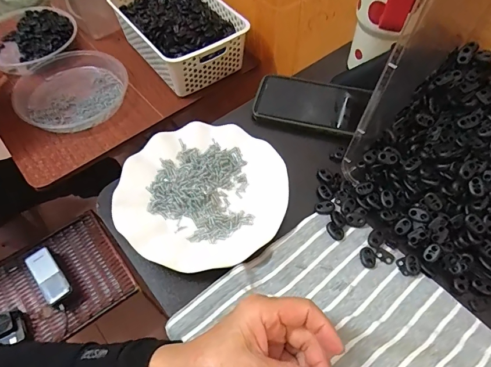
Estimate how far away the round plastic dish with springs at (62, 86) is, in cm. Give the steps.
Edges: (11, 91), (126, 91)
Real size ~ 25.4 cm
Size in the image = 126 - 11 = 115 px
Focal length ~ 360 px
Depth = focal length * real size / size in the image = 360 * 25.4 / 115 = 79.5 cm
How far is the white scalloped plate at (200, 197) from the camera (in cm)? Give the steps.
Edges: (112, 196), (289, 196)
Real size ~ 19.7 cm
Size in the image = 289 - 112 = 177 px
Depth = focal length * real size / size in the image = 360 * 19.7 / 177 = 40.1 cm
